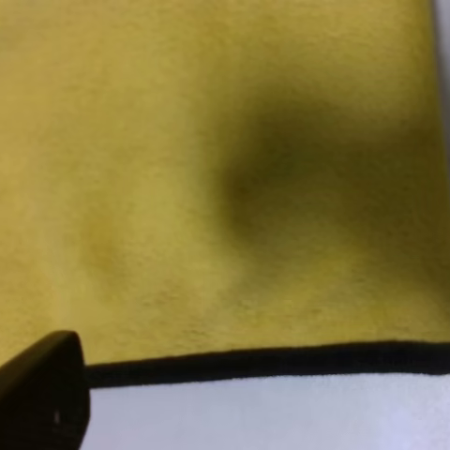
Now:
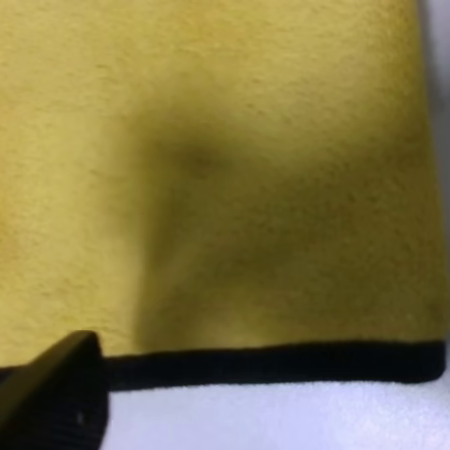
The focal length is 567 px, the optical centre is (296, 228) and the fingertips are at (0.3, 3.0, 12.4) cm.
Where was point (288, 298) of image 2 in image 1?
[333, 301]
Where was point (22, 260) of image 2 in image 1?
[128, 277]
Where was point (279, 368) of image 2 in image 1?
[332, 364]
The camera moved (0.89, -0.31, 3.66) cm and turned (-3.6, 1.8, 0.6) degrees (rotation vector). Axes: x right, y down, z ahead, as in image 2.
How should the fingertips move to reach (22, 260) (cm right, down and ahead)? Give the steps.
Same point in image 1: (128, 277)
Lens distortion: small
With the camera's turn undone = (128, 277) rotated by (3.6, -1.8, -0.6) degrees = (109, 243)
Disparity in x = 109 - 22 = 87 px
Pixels from centre = 109 - 296 = -187 px
Depth = (focal length * move right - pixels from centre * move ahead) / disparity = (567 * 0.89 - (-187) * 3.66) / 87 = (504.63 - (-684.42)) / 87 = 1189.05 / 87 = 13.7 cm
Right of the camera = (x - centre x) * depth / focal length = (22 - 296) * 13.7 / 567 = -6.6 cm
Down from the camera = (y - centre y) * depth / focal length = (260 - 228) * 13.7 / 567 = 0.8 cm
Offset = (right, down, depth) - fingertips = (-6.6, 0.8, 13.7) - (0.3, 3.0, 12.4) = (-6.9, -2.2, 1.3) cm
Between the fingers? no
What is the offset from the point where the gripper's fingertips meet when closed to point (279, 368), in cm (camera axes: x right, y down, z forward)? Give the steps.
Same point in image 1: (332, 364)
Lens distortion: small
With the camera's turn undone = (332, 364) rotated by (3.6, -1.8, -0.6) degrees = (315, 326)
Disparity in y = 326 - 368 = -42 px
Pixels from centre = 326 - 228 = 98 px
Depth = (focal length * move down - pixels from centre * move ahead) / disparity = (567 * (-0.31) - 98 * 3.66) / (-42) = (-175.77 - 358.68) / (-42) = -534.45 / (-42) = 12.7 cm
Right of the camera = (x - centre x) * depth / focal length = (279 - 296) * 12.7 / 567 = -0.4 cm
Down from the camera = (y - centre y) * depth / focal length = (368 - 228) * 12.7 / 567 = 3.1 cm
Offset = (right, down, depth) - fingertips = (-0.4, 3.1, 12.7) - (0.3, 3.0, 12.4) = (-0.7, 0.1, 0.3) cm
Between the fingers? yes
